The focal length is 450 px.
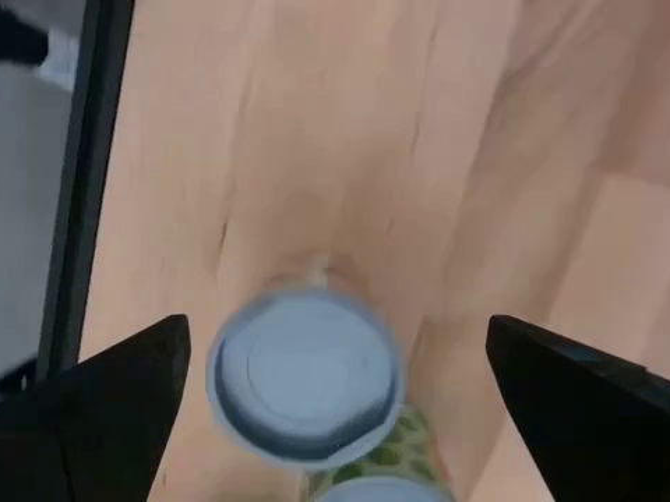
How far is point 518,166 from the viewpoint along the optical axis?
0.605ft

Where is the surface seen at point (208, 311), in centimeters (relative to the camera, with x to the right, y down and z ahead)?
(-5.5, 2.6, 19.3)

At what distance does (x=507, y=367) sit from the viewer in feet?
0.332

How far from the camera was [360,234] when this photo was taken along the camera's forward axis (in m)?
0.188

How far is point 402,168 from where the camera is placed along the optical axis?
7.24 inches

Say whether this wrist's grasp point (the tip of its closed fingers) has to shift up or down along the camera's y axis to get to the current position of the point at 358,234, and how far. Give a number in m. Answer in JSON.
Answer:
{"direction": "up", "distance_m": 0.026}

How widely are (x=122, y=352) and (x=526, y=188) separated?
0.533ft

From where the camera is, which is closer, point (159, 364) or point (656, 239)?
point (159, 364)

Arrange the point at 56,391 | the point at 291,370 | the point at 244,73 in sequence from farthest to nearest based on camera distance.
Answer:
the point at 244,73 > the point at 291,370 > the point at 56,391

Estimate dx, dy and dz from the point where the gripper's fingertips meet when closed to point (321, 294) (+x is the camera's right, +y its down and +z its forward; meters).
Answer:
(-0.006, -0.006, 0.026)

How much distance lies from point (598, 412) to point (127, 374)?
0.077m

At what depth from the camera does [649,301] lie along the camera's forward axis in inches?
7.62

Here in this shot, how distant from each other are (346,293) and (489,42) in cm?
11.3

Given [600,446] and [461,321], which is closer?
[600,446]

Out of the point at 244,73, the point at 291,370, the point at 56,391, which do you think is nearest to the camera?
the point at 56,391

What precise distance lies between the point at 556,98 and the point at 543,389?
0.133 meters

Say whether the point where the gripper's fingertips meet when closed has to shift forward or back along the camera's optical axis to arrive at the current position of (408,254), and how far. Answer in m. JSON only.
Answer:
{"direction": "forward", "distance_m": 0.080}

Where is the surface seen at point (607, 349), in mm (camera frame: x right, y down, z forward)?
(114, 41, 197)

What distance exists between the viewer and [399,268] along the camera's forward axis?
19.0cm

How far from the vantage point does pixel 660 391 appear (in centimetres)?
7.1

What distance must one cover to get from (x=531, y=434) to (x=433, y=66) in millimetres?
137

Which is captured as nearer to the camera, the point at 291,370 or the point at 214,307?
the point at 291,370

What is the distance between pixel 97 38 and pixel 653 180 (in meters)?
0.225

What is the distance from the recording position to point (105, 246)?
188 millimetres

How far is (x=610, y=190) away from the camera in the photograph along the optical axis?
18.6 centimetres

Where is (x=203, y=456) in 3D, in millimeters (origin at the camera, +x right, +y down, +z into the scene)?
(-61, 96, 204)

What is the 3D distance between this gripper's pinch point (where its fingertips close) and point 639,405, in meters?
0.059
